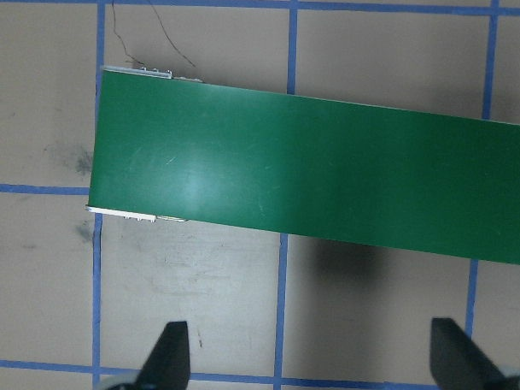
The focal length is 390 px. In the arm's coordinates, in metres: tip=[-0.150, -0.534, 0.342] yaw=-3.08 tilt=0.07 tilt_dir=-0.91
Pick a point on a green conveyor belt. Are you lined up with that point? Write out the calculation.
Green conveyor belt: at (319, 168)
Where the gripper would land: (296, 226)
Error right in the picture ≈ 0.025 m
Error up in the picture ≈ 0.064 m
Picture right, in the arm's axes = (cos(yaw), sin(yaw)) = (cos(-3.08), sin(-3.08)) = (-0.998, -0.062)
Picture up, in the arm's axes = (-sin(yaw), cos(yaw)) = (0.062, -0.998)
Move = error right × picture right + error up × picture up = 0.025 × (-0.998, -0.062) + 0.064 × (0.062, -0.998) = (-0.021, -0.065) m
Goal = tip + move = (-0.150, -0.534) + (-0.021, -0.065) = (-0.171, -0.599) m
Distance to move = √((-0.021)² + (-0.065)²) = 0.068 m
Lined up (within 0.02 m)? 0.068 ≥ 0.02, so no
